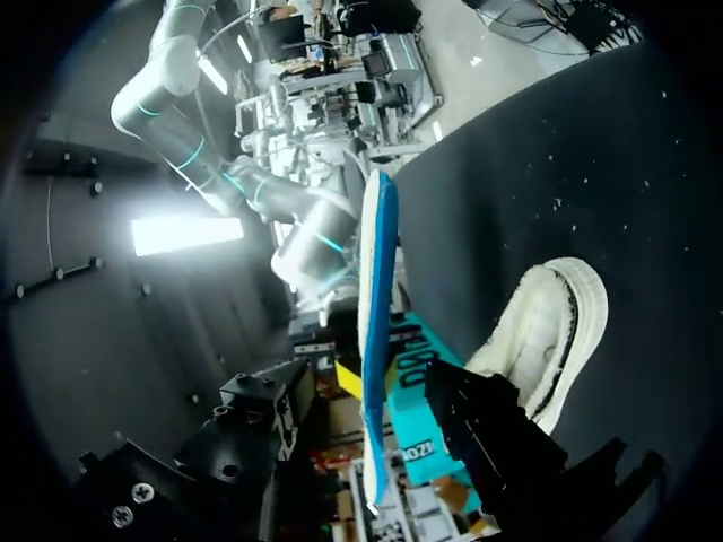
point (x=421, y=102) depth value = 1444 millimetres
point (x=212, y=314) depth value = 2958 millimetres
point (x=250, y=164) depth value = 515 millimetres
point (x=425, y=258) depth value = 522 millimetres
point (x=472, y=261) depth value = 317 millimetres
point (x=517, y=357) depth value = 219 millimetres
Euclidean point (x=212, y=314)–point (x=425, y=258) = 3485 millimetres
